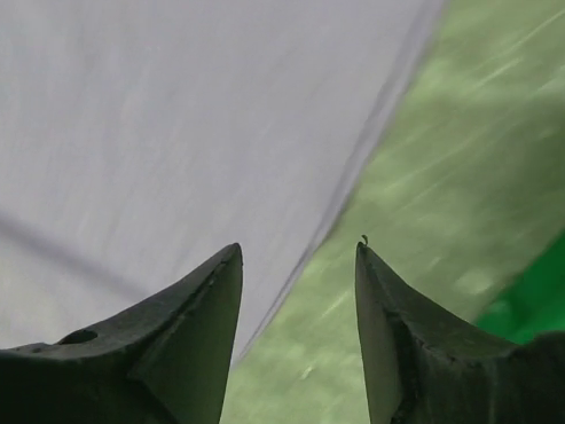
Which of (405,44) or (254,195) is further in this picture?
(254,195)

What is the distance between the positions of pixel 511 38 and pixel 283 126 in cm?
11.6

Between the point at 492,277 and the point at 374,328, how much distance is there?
0.18 m

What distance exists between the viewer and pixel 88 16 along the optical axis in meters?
0.22

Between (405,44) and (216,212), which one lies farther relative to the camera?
(216,212)

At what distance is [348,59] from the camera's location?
0.21 metres

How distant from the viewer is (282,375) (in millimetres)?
306

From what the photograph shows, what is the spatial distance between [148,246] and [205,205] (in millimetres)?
48

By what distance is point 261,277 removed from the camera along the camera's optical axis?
27.4 centimetres

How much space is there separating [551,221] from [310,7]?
0.17 meters

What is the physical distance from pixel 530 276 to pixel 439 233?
0.06m

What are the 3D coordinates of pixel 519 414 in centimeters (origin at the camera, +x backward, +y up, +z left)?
(-3.8, -1.7, -2.0)

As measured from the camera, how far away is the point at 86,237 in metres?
0.28

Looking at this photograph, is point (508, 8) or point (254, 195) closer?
point (508, 8)

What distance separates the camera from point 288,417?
32.3 centimetres

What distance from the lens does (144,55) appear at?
227 mm

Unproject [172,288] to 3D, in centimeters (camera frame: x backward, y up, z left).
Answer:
(-10.8, -1.8, 2.6)

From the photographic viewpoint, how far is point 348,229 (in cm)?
25.2

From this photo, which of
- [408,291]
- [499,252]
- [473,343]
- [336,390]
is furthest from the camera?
[336,390]

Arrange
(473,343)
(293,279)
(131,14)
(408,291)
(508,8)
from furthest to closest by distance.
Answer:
(293,279)
(131,14)
(508,8)
(408,291)
(473,343)

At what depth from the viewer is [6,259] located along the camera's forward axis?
296mm

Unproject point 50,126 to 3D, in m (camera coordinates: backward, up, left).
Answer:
(-0.252, 0.047, 0.126)

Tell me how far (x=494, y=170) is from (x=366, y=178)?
0.217 ft
